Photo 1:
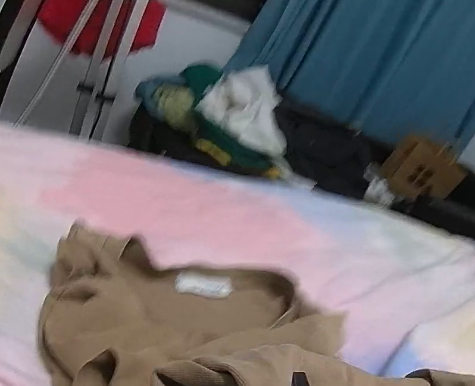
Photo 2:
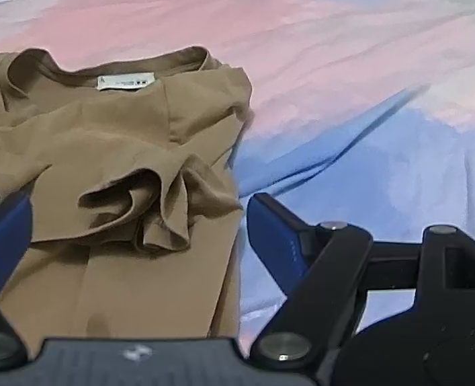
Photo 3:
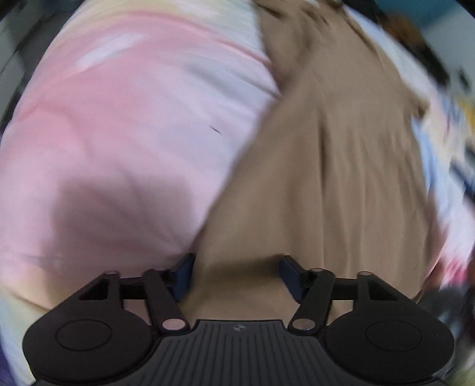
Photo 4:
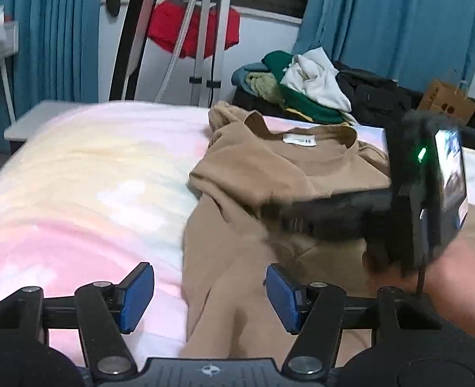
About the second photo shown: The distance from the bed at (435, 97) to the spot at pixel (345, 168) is thirteen centimetres.
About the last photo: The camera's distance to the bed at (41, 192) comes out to thirty centimetres.
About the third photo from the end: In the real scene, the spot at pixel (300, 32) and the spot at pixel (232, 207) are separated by thirty-one centimetres, point to point.
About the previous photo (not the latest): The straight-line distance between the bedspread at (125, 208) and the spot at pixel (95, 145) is six centimetres.
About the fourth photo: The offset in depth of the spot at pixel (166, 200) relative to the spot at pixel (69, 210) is five centimetres.
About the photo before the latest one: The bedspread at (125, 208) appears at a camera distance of thirteen centimetres.
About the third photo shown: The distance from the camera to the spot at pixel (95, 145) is thirteen centimetres.
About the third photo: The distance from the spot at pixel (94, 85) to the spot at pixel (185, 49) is ten centimetres.
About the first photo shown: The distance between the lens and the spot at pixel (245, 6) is one hundred seventy centimetres.
